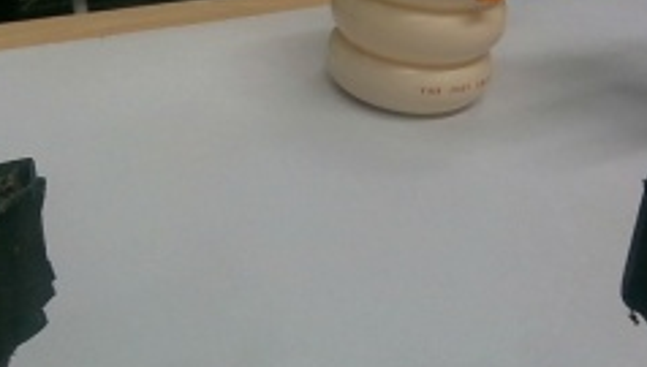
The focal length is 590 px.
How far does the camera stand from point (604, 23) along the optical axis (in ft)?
1.642

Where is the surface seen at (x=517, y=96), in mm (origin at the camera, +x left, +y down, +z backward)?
(-123, -56, -384)

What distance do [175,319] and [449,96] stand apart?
205mm

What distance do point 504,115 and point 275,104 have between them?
0.138 m

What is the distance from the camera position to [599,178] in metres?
0.320

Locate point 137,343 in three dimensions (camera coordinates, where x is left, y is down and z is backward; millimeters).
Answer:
(66, 57, -207)

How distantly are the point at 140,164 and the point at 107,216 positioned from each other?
40 millimetres

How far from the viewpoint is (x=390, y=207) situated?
282 mm

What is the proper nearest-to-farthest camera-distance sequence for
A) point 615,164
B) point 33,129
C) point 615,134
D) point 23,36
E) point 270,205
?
point 270,205 < point 33,129 < point 615,164 < point 615,134 < point 23,36

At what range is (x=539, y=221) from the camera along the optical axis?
0.286 m

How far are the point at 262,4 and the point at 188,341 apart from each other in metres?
0.381

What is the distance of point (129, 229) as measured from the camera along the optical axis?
25.2 centimetres

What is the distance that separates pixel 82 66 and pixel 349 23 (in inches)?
6.77

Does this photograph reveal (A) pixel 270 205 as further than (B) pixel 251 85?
No

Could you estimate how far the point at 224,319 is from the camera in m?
0.220

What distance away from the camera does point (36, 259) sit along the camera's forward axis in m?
0.080

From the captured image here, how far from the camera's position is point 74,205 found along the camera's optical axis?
0.853 ft

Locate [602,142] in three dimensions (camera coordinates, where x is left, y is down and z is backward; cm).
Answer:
(-15.9, -2.4, -34.9)

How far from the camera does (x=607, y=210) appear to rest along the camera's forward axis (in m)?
0.298

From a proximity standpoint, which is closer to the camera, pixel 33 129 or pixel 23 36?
pixel 33 129

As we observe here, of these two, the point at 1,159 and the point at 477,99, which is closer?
the point at 1,159

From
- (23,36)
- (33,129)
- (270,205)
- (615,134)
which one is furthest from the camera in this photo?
(23,36)

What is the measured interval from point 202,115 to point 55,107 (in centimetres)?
8.4
